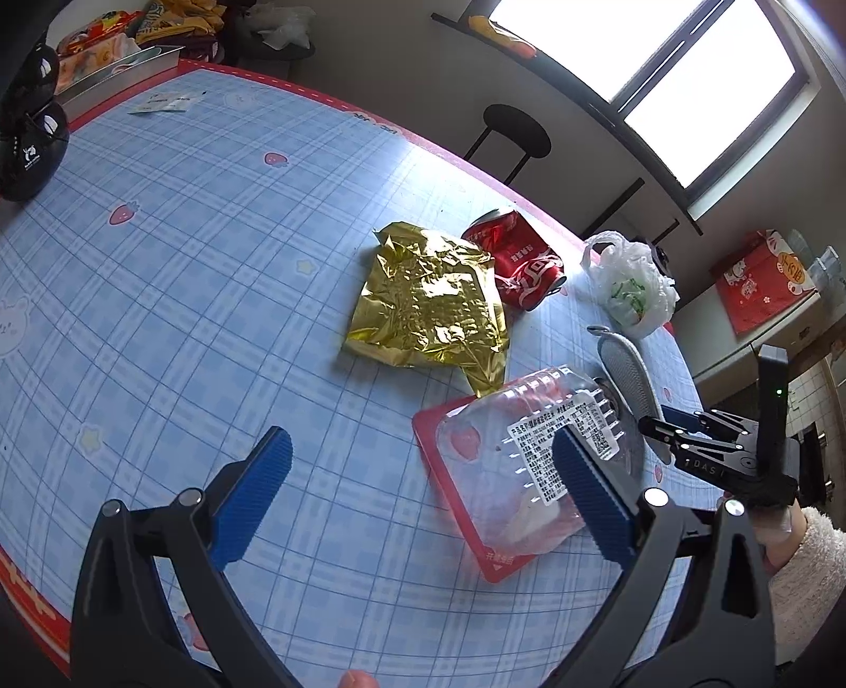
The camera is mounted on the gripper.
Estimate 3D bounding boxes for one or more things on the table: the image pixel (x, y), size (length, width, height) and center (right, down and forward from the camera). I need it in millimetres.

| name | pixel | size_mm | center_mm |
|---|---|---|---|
| gold foil wrapper | [428, 297] | [118, 108, 33] | [10, -31, 238] |

